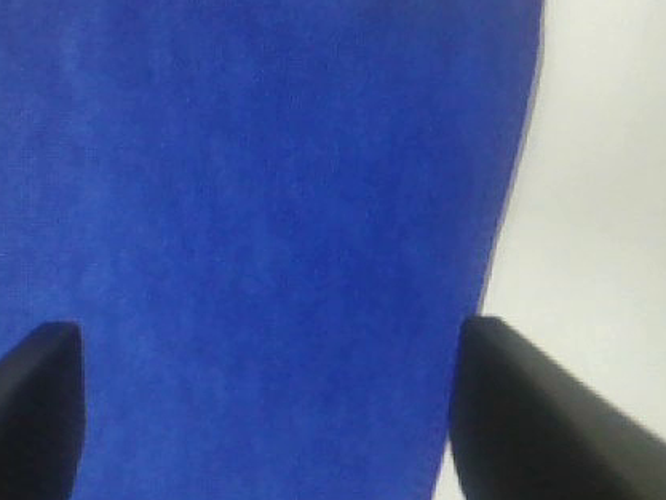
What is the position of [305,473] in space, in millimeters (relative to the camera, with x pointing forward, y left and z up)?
(267, 9, -72)

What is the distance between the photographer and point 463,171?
0.232m

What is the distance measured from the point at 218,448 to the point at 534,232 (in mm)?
127

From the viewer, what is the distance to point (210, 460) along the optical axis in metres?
0.278

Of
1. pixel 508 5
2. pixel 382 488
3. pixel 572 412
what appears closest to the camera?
pixel 572 412

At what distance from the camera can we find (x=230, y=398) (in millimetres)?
270

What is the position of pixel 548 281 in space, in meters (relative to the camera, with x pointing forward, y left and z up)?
(0.232, -0.060, -0.008)

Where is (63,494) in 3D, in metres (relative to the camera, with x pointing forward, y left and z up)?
(0.111, 0.037, -0.033)

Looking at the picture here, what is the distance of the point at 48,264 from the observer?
283 mm

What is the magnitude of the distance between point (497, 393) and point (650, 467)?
0.023 metres

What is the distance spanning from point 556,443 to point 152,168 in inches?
7.77

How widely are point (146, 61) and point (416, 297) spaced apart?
0.379ft

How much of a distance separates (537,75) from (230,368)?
13.3cm

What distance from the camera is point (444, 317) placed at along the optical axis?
0.244m

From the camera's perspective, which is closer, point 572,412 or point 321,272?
point 572,412

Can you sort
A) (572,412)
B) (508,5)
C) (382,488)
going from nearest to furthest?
1. (572,412)
2. (508,5)
3. (382,488)

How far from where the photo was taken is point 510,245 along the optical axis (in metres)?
0.234

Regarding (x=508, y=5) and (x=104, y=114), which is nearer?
(x=508, y=5)

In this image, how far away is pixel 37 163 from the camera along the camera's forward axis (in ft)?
0.905

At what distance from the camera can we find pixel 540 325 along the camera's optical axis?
23.5 cm

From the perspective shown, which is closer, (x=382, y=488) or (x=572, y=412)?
(x=572, y=412)

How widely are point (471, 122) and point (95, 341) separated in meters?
0.152

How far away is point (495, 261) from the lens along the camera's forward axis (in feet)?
0.774
